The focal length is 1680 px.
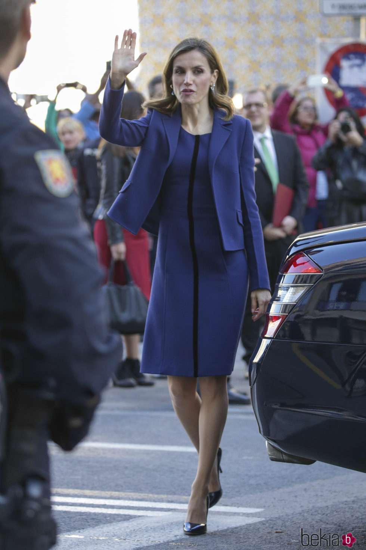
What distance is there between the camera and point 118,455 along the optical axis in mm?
9734

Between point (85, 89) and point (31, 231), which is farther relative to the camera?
point (85, 89)

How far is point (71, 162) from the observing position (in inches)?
693

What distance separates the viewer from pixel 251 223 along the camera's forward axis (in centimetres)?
730

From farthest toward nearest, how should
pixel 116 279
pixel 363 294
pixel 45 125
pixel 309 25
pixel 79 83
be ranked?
pixel 309 25 → pixel 79 83 → pixel 45 125 → pixel 116 279 → pixel 363 294

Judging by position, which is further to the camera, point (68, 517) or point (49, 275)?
point (68, 517)

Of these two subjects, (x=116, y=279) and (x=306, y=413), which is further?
(x=116, y=279)

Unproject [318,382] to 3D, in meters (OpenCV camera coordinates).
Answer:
(0.48, 0.38, 5.93)

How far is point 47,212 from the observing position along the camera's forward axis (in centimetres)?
305

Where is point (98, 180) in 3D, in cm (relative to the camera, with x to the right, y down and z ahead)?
(-85, -95, 1684)

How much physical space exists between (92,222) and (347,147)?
8.81ft

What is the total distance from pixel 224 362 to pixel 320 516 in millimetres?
816

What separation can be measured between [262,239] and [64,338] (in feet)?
14.4

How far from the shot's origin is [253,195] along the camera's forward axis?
7.45m

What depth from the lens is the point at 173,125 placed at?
729 cm

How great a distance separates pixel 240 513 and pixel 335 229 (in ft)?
5.60

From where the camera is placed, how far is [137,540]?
22.2 ft

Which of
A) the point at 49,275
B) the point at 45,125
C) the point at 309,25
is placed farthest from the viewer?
the point at 309,25

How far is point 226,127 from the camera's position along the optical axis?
7.32 meters

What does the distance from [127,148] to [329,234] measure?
747 centimetres

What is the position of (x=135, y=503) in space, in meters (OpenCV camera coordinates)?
(-0.22, 1.07, 7.85)

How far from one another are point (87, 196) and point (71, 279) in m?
14.0

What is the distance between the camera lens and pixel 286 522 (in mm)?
7184
